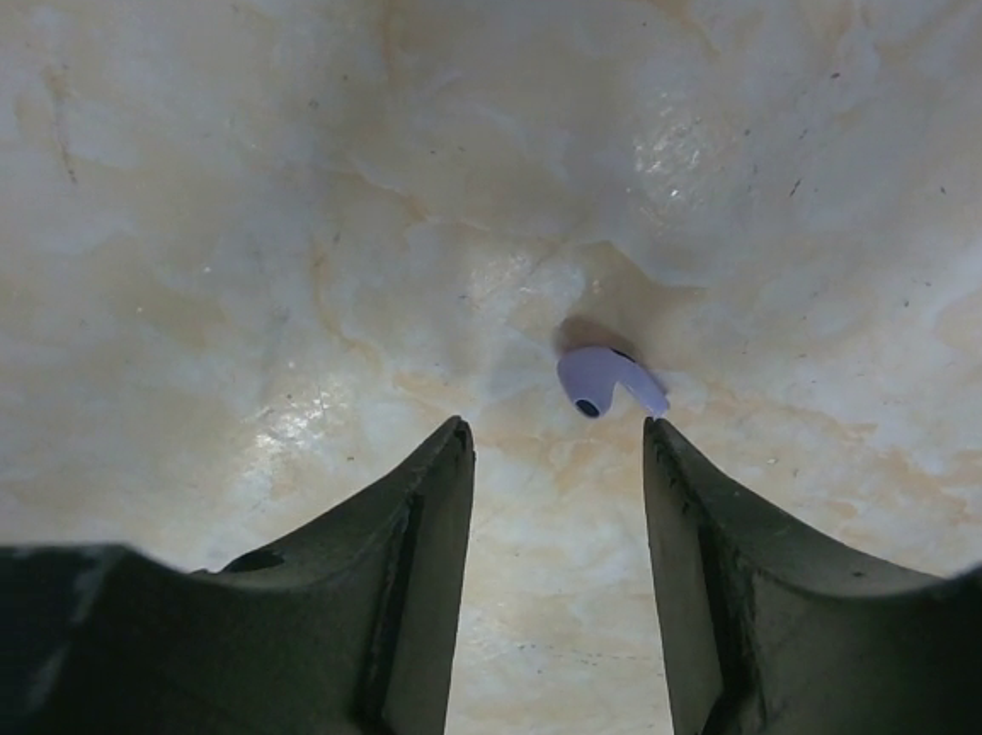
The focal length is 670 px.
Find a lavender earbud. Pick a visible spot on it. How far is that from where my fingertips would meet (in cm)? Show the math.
Where the fingertips would meet: at (557, 428), depth ≈ 14.9 cm
Lavender earbud: at (591, 371), depth ≈ 15.6 cm
Forward = object depth − fingertip depth = 15.6 − 14.9 = 0.7 cm
Right of the fingertips ≈ 0.8 cm
Down from the fingertips ≈ -1.2 cm
Total distance = √(forward² + right² + down²) = √(0.7² + 0.8² + (-1.2)²) = 1.6 cm
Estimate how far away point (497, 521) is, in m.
0.19
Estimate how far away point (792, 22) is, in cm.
11.4
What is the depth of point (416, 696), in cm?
8.9
